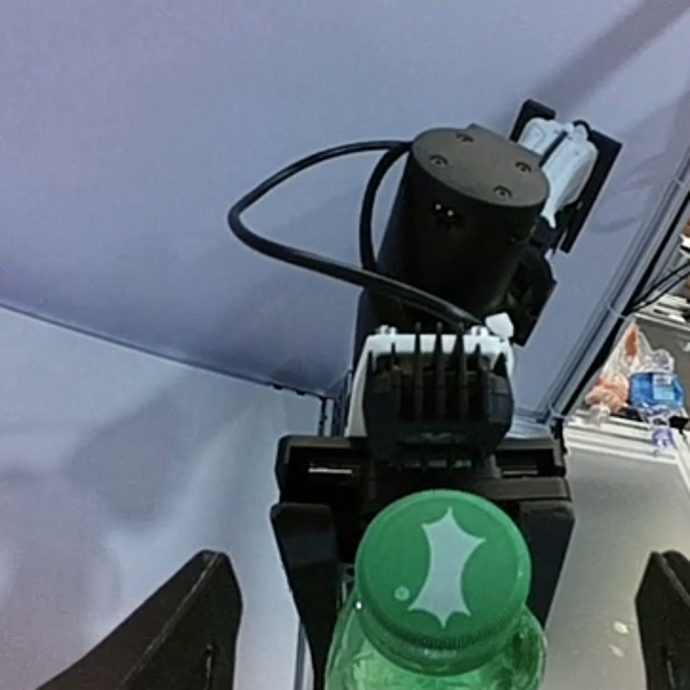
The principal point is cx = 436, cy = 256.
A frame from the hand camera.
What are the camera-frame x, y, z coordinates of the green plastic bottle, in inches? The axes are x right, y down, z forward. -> (0.0, 2.3, 3.5)
